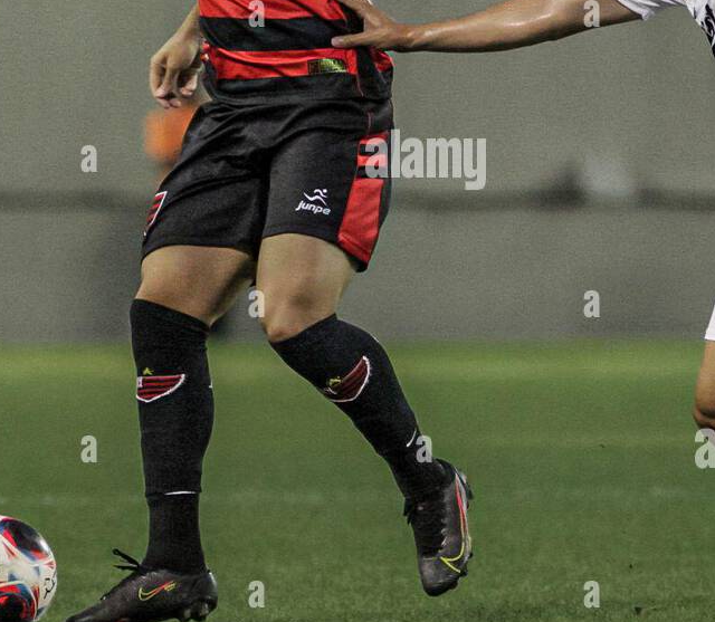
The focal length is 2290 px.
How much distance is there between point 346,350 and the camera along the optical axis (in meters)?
5.34

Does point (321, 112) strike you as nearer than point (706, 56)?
Yes

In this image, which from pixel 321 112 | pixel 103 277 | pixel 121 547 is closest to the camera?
pixel 321 112

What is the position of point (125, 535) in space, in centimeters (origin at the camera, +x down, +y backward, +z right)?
(68, -698, -70)

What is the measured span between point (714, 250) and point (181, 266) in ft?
31.2

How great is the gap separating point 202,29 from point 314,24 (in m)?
0.35

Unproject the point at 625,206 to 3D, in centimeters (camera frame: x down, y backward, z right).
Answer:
(-67, -1450, 170)

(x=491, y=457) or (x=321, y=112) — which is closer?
(x=321, y=112)

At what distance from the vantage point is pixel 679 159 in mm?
14550

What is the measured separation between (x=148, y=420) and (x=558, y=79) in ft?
31.2

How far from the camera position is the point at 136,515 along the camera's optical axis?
745 cm

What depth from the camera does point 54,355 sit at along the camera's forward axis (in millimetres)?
13921

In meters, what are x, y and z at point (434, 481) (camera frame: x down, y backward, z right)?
(0.41, -5.50, 0.18)

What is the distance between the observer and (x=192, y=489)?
535cm

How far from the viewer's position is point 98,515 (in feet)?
24.5

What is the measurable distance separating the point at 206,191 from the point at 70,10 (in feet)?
30.8

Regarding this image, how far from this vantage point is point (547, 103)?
14.6 m

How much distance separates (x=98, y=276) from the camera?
14.4 meters

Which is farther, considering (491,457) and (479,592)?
(491,457)

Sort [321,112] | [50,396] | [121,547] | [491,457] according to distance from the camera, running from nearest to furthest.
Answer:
[321,112] → [121,547] → [491,457] → [50,396]

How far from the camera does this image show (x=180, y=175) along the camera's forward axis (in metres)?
5.49

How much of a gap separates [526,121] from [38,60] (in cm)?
313

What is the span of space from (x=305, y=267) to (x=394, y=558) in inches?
54.6
